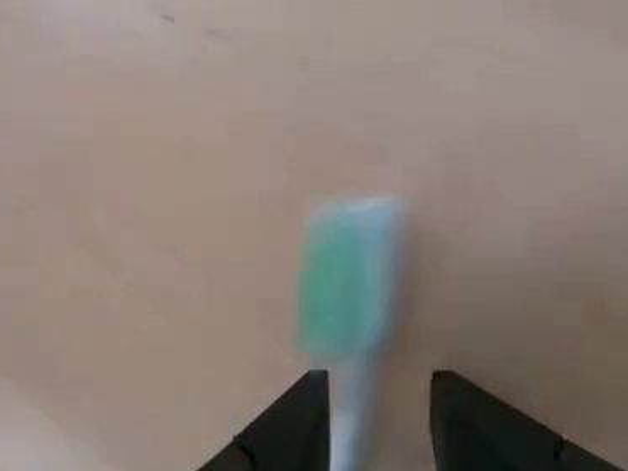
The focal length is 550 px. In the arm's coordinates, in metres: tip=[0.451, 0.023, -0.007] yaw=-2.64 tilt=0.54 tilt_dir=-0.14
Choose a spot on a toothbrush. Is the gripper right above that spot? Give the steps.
Toothbrush: pixel (354, 229)
Spot straight below the gripper: (393, 390)
Error right in the picture ≈ -0.009 m
Error up in the picture ≈ 0.032 m
Picture right, in the arm's axes = (cos(yaw), sin(yaw)) = (cos(-2.64), sin(-2.64)) = (-0.877, -0.481)
Picture up, in the arm's axes = (-sin(yaw), cos(yaw)) = (0.481, -0.877)
Move = error right * picture right + error up * picture up = -0.009 * (-0.877, -0.481) + 0.032 * (0.481, -0.877) = (0.023, -0.024) m
Target = tip + move = (0.451, 0.023) + (0.023, -0.024) = (0.474, -0.001) m
Distance to move = sqrt(0.023^2 + (-0.024)^2) = 0.033 m
Lined up (within 0.02 m)? 0.033 >= 0.02, so no
